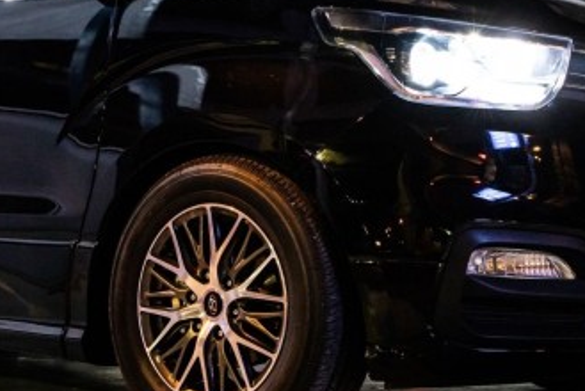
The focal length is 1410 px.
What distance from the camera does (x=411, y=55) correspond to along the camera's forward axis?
10.5 ft

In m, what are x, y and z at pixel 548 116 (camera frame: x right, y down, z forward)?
(0.56, -0.18, 3.20)

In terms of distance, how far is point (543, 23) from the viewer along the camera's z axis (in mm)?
3319

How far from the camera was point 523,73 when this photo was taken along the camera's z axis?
3.25m

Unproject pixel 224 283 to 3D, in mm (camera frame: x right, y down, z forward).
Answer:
(-162, 210, 3399)

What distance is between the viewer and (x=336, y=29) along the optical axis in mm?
3226

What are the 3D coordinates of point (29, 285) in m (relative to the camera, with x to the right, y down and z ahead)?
(-0.69, 0.24, 3.69)

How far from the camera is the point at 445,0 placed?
3243 mm

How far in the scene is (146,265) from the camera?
3.48m

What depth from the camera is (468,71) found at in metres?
3.19

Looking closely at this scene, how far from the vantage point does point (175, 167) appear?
3.50 meters

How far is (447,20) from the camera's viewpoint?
3.21m
